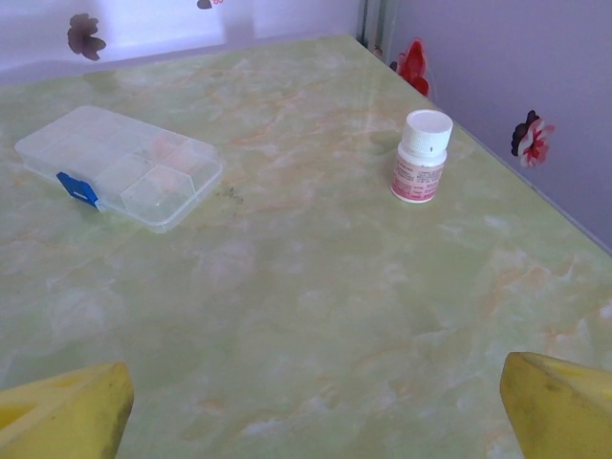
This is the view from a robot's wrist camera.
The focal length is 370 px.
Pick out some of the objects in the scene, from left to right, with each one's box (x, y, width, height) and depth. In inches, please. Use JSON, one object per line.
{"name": "clear plastic organizer box", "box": [15, 106, 209, 126], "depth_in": 8.8}
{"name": "white pill bottle", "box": [391, 110, 62, 93], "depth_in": 8.3}

